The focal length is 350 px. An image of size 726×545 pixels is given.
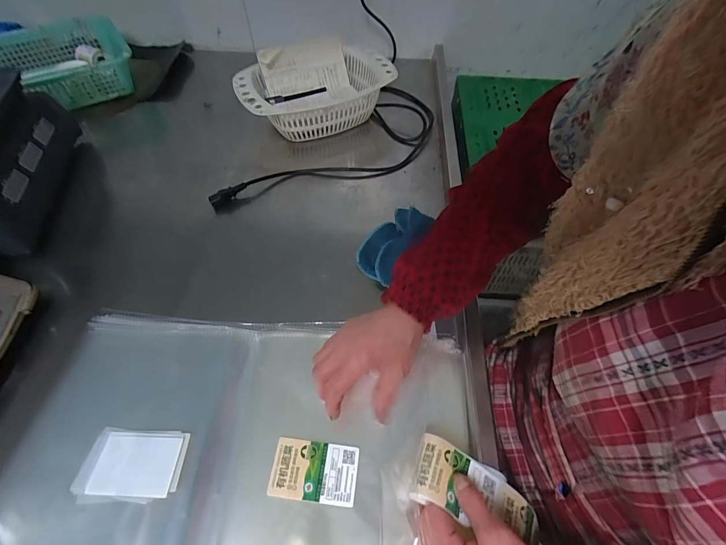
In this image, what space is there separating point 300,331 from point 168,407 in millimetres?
173

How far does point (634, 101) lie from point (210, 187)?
25.09 inches

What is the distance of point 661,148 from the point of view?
194 millimetres

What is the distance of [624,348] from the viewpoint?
0.743 feet

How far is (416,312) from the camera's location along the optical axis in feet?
1.15

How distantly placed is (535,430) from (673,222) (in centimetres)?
29.2

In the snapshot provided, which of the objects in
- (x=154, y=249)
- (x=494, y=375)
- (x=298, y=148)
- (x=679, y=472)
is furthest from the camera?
(x=298, y=148)

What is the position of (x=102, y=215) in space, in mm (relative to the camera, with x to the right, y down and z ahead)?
(-476, -104, 634)

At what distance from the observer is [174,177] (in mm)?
698

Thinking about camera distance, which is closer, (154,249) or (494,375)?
(494,375)

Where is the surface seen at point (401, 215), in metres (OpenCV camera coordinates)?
(0.061, -0.089, 0.541)

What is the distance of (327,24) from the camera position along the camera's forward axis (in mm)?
859

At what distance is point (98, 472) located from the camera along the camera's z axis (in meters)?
0.36

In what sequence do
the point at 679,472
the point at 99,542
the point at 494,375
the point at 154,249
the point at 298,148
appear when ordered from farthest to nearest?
1. the point at 298,148
2. the point at 154,249
3. the point at 494,375
4. the point at 99,542
5. the point at 679,472

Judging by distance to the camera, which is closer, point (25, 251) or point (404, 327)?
point (404, 327)

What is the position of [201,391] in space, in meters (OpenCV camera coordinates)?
(-0.191, 0.142, 0.411)

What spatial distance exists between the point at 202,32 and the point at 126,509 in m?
0.97

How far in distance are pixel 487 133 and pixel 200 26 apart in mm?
720

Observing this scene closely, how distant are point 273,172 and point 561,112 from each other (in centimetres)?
49.8

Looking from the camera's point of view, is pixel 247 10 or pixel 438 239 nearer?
pixel 438 239

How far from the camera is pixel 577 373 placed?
26.3cm

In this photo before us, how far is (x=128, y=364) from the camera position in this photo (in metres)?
0.44

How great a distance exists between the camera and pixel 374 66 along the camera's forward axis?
726 mm
